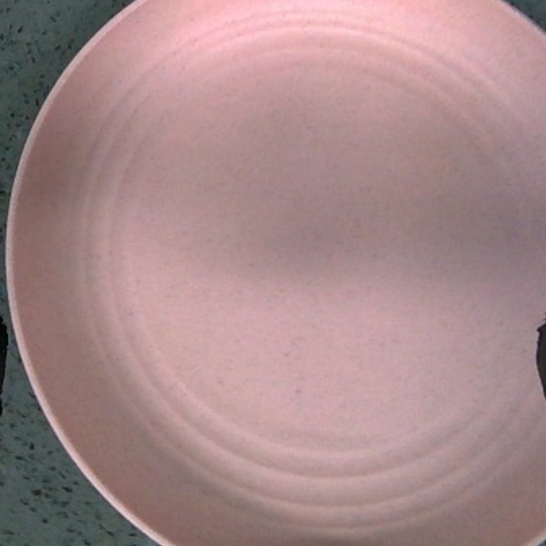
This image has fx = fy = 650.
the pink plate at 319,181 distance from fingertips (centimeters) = 15.3
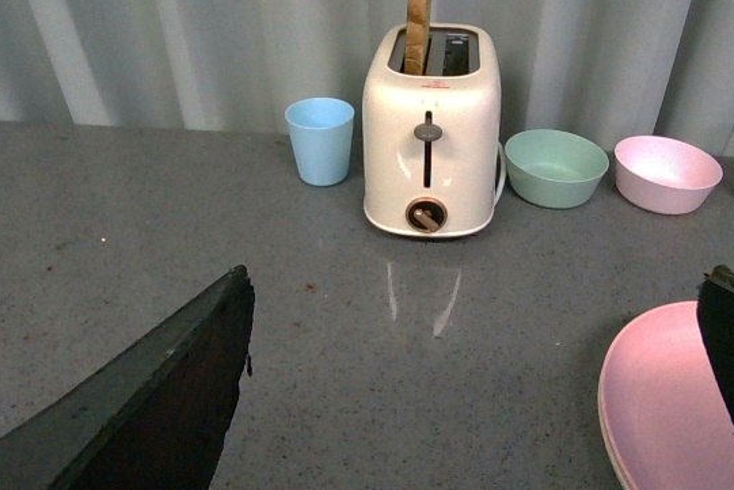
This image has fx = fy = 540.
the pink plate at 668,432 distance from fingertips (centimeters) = 35.8
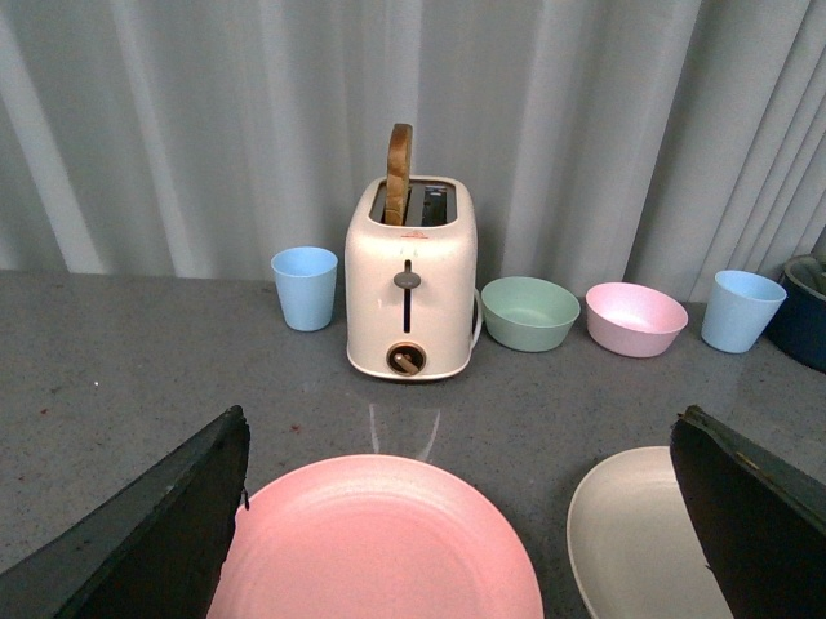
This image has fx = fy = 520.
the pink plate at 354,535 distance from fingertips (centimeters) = 33.9
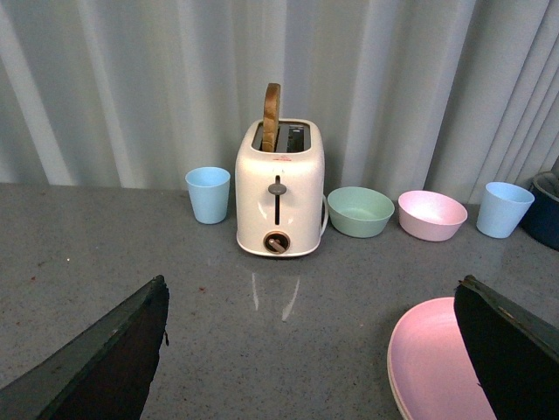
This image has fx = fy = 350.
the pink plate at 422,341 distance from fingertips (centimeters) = 37.8
